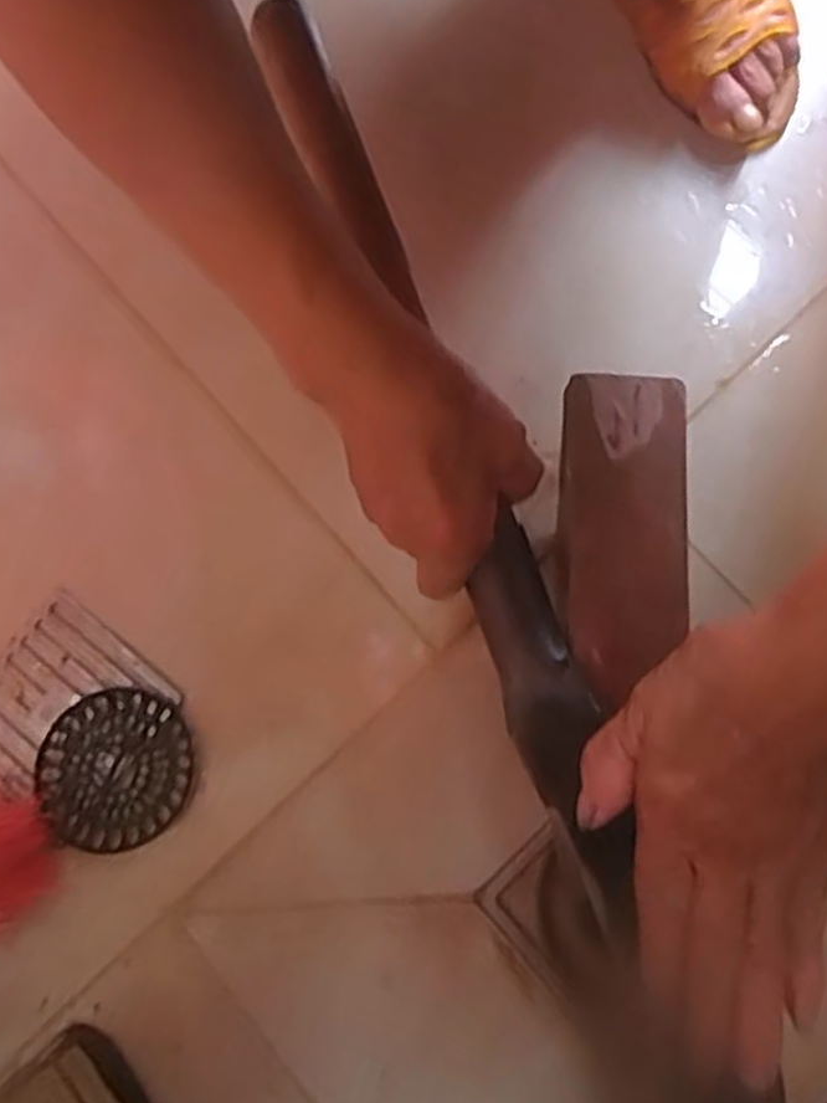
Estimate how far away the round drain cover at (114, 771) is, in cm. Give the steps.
Opposite edges: (114, 686), (114, 855)
True size ≈ 8.0 cm
Size in the image = 855 - 686 = 169 px
Focal length ≈ 890 px
Distance from the camera = focal length * true size / size in the image = 890 * 8.0 / 169 = 42.1 cm
